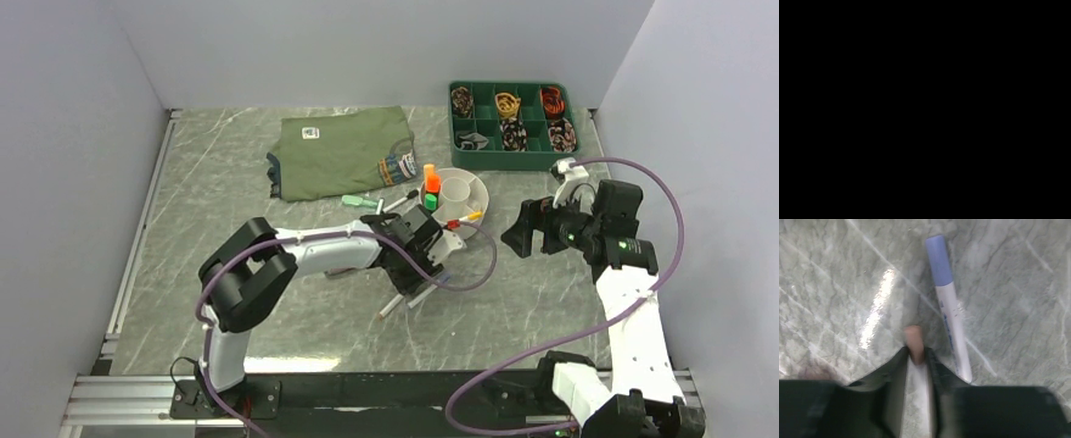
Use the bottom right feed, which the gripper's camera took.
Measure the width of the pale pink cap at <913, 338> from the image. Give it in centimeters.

Something like 1.4 cm.

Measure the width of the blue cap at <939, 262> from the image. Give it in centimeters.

Something like 1.3 cm.

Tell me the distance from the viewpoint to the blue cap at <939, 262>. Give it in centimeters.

Estimated at 11.5 cm.

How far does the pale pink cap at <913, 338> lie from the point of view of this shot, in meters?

About 0.142 m from the camera.

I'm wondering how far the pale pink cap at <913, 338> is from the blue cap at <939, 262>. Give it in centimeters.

They're about 6.0 cm apart.

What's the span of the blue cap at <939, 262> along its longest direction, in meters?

That's around 0.031 m.

